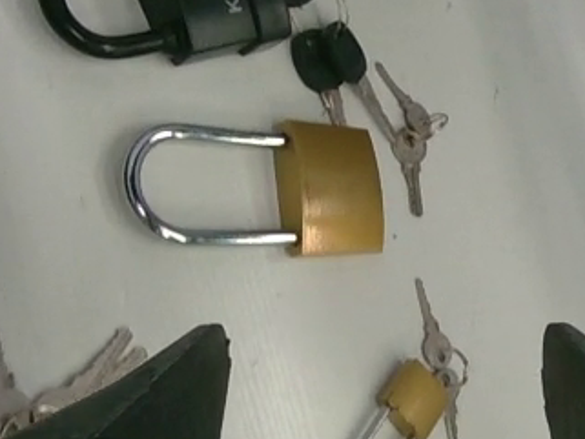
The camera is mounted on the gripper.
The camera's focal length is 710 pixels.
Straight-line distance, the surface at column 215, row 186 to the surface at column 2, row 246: 8.1 cm.
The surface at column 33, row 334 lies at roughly 23.3 cm from the camera.
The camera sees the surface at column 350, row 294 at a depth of 31.4 cm.
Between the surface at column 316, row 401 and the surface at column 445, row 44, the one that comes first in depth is the surface at column 316, row 401.
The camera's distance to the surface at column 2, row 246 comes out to 23.3 cm.
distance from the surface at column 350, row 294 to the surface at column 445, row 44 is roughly 16.2 cm
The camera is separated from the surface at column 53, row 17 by 24.7 cm.
